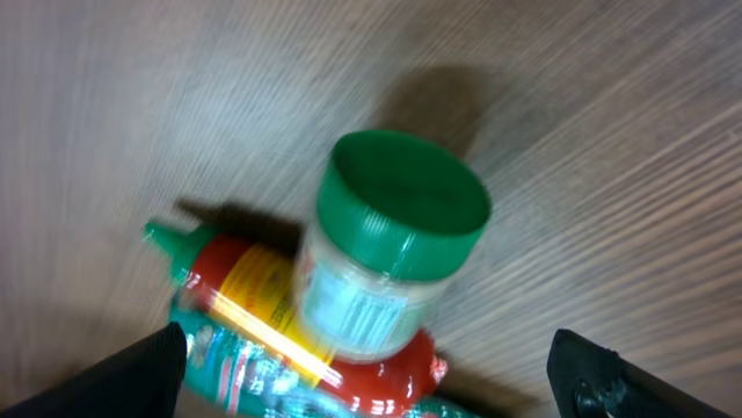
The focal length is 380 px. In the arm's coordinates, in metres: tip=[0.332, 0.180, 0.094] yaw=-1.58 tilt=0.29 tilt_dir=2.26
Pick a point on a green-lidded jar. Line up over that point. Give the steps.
Green-lidded jar: pixel (402, 199)
Where the gripper would land: (394, 247)
Offset right in the image ≈ 0.000 m
Offset up in the image ≈ 0.011 m
Image right, in the arm's axes = (cos(yaw), sin(yaw)) = (cos(-1.58), sin(-1.58)) = (-0.009, -1.000)
Image up, in the arm's axes = (-sin(yaw), cos(yaw)) = (1.000, -0.009)
Move = offset right × image right + offset up × image up = 0.000 × (-0.009, -1.000) + 0.011 × (1.000, -0.009) = (0.011, 0.000) m
New position = tip + move = (0.332, 0.180) + (0.011, 0.000) = (0.343, 0.180) m
Distance to move = √(0.011² + 0.000²) = 0.011 m
Lined up already (within 0.02 m)? 0.011 < 0.02, so yes
